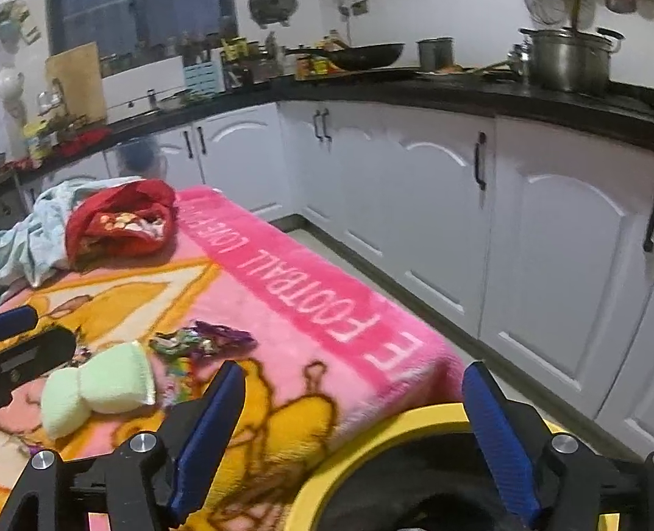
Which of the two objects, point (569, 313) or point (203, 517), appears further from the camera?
point (569, 313)

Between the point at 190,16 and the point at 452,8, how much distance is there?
1.52m

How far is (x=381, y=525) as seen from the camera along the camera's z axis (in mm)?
363

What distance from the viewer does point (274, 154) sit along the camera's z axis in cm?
170.7

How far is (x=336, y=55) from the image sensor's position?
4.187 feet

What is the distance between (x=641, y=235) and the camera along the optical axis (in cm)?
44.3

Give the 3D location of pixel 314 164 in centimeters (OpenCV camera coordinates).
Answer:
(-5.6, -42.0, 152.3)

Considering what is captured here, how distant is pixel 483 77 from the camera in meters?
0.85

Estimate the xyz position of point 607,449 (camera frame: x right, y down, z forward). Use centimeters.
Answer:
(63.9, 42.4, 60.0)

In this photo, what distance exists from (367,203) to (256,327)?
0.92 metres

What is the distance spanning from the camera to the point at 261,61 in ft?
6.26

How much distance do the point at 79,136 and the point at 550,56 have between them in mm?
1722

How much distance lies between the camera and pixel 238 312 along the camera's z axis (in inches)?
16.30

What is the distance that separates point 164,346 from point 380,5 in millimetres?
1870

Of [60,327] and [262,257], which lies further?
[262,257]

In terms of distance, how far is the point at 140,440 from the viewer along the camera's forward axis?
2.99 inches

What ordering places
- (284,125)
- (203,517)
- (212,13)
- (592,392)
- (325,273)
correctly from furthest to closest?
(212,13) → (284,125) → (592,392) → (325,273) → (203,517)

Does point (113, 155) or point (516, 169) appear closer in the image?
point (516, 169)

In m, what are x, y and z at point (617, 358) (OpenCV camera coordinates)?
(0.555, 0.178, 0.543)

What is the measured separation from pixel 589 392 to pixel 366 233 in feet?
3.00

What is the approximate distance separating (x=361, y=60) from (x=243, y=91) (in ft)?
2.84

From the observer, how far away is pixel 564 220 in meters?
0.59

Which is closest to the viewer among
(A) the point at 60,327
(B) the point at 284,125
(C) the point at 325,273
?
(A) the point at 60,327
